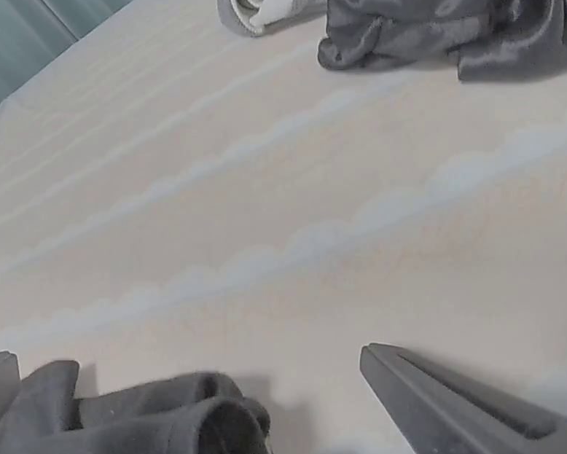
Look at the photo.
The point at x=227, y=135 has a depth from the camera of 0.223 m.
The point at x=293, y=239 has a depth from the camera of 0.154 m.
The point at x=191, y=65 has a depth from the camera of 0.328 m.
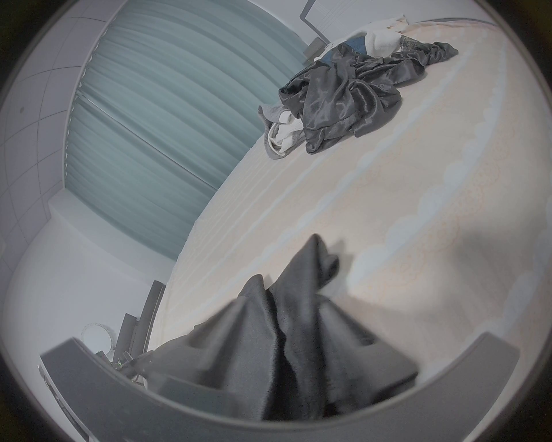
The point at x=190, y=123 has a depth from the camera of 1.127 m.
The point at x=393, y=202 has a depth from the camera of 0.087 m.
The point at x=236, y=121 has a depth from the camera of 1.200 m.
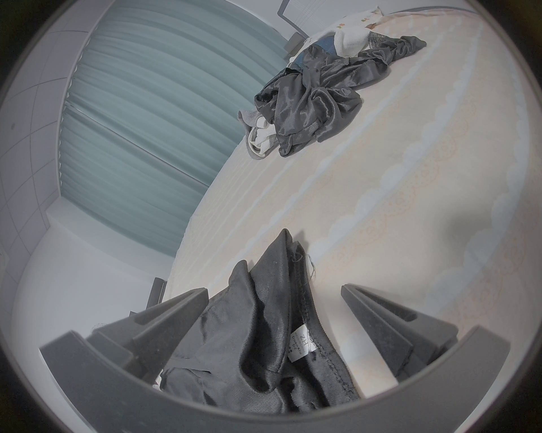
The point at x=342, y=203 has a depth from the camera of 0.119 m.
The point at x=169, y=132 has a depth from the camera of 1.151 m.
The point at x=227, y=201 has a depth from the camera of 0.446 m.
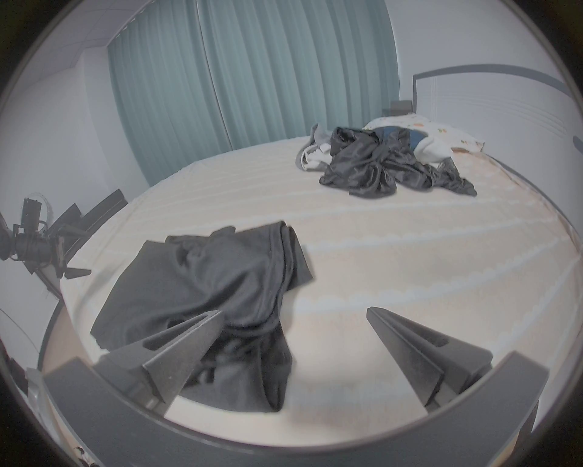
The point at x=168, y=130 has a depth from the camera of 1.300 m.
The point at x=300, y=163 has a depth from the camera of 0.453 m.
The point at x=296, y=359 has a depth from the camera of 0.110 m.
